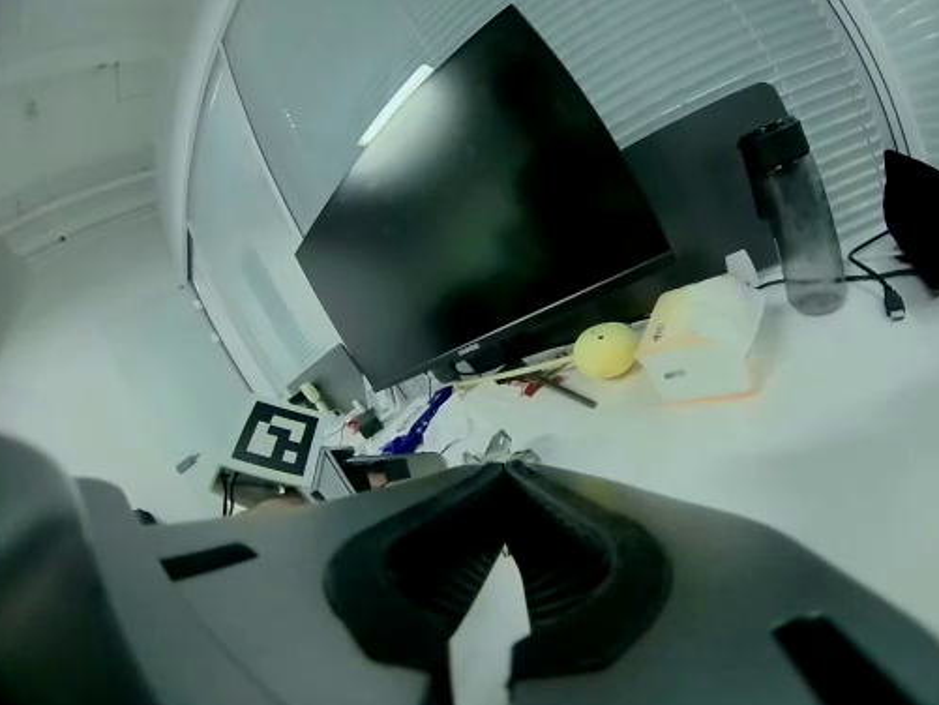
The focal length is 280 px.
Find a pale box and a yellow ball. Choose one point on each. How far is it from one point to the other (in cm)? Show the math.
Pale box: pixel (701, 342), depth ≈ 20.3 cm
Yellow ball: pixel (606, 349), depth ≈ 33.2 cm
Gap across the image ≈ 3.9 cm
Depth gap = 33.2 - 20.3 = 12.9 cm
Total distance = sqrt(gap across the image^2 + depth gap^2) = sqrt(3.9^2 + 12.9^2) = 13.5 cm
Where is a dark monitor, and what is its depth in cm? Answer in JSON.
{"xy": [478, 205], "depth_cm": 33.6}
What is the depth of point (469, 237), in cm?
35.8
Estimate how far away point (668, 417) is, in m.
0.242
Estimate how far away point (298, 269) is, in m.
0.881
